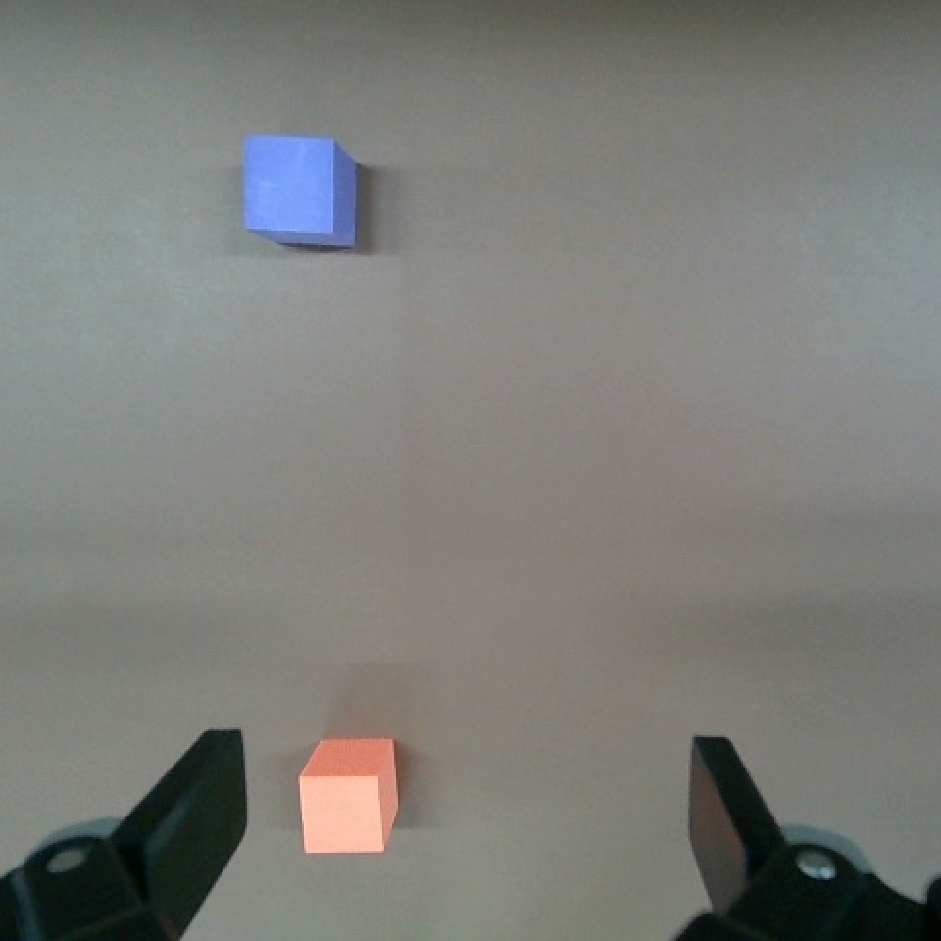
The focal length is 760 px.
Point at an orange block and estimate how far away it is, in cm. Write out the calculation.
Location: (349, 796)
Edges: (348, 740), (348, 853)
Size in pixels = 853 - 740 = 113 px
Actual size ≈ 8.4 cm
Depth = focal length * actual size / size in pixels = 760 * 8.4 / 113 = 56.5 cm
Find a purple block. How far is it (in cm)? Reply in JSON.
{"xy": [298, 193], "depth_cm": 49.6}
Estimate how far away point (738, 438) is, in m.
0.576
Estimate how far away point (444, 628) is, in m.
0.602
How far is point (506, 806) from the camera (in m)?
0.627
